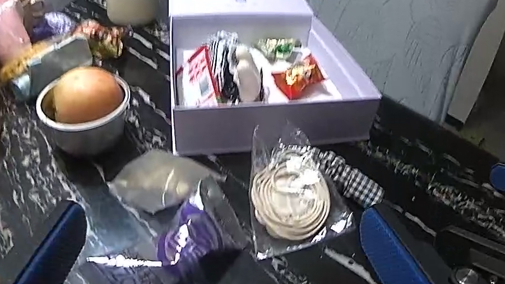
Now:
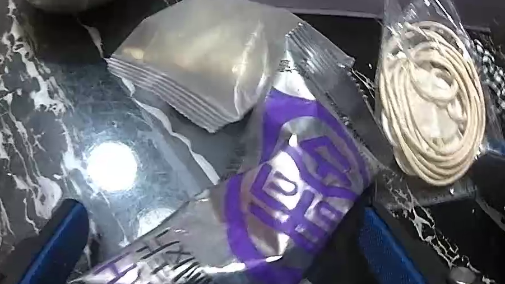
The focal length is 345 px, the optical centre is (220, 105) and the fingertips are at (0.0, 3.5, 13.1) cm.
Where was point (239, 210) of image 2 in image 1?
[163, 245]
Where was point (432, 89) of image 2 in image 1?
[288, 188]
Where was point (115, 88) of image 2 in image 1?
[111, 198]
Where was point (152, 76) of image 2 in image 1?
[131, 194]
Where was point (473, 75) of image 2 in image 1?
[319, 177]
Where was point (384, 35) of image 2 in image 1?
[256, 163]
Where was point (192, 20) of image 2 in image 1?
[151, 165]
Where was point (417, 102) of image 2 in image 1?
[276, 197]
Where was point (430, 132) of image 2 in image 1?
[285, 211]
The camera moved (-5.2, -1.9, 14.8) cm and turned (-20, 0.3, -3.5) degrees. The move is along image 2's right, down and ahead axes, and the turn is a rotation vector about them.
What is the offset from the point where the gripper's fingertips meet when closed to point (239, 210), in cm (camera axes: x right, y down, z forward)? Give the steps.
Same point in image 1: (163, 245)
Lens distortion: too large to triangulate
Depth by eye ~ 9.3 cm
Right of the camera ~ 0.5 cm
Down from the camera ~ 3.0 cm
Offset = (right, down, depth) - fingertips = (0.5, 3.0, 9.3) - (0.0, 3.5, 13.1) = (0.5, -0.5, -3.8) cm
Between the fingers? maybe
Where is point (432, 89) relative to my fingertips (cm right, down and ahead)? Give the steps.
Same point in image 1: (288, 188)
Lens distortion: too large to triangulate
Depth by eye ~ 14.7 cm
Right of the camera ~ 10.5 cm
Down from the camera ~ -0.8 cm
Offset = (right, down, depth) - fingertips = (10.5, -0.8, 14.7) - (0.0, 3.5, 13.1) = (10.5, -4.3, 1.6) cm
Between the fingers? no
